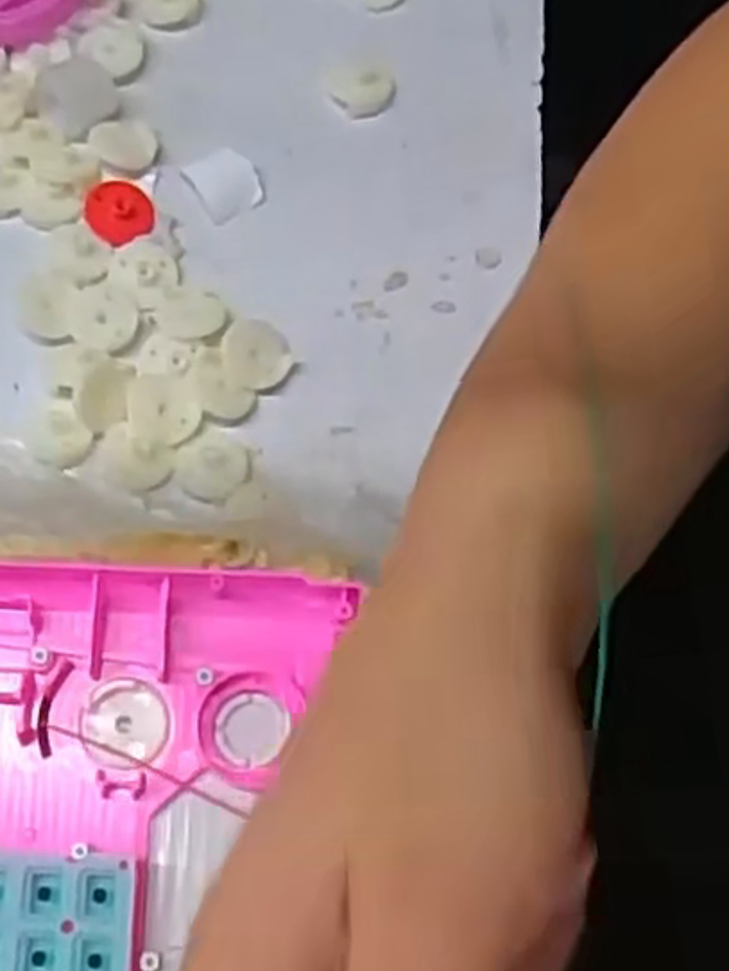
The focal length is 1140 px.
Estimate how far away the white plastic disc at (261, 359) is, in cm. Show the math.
Opposite edges: (220, 357), (293, 357)
Physical size ~ 2.4 cm
Size in pixels = 293 - 220 = 73 px
Distance = focal length * physical size / size in pixels = 1140 * 2.4 / 73 = 37.5 cm
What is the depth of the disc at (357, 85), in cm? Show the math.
Opposite edges: (326, 89), (396, 89)
Physical size ~ 2.6 cm
Size in pixels = 396 - 326 = 70 px
Distance = focal length * physical size / size in pixels = 1140 * 2.6 / 70 = 42.3 cm
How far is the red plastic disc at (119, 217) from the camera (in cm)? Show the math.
Opposite edges: (82, 213), (156, 213)
Physical size ~ 2.6 cm
Size in pixels = 156 - 82 = 74 px
Distance = focal length * physical size / size in pixels = 1140 * 2.6 / 74 = 40.1 cm
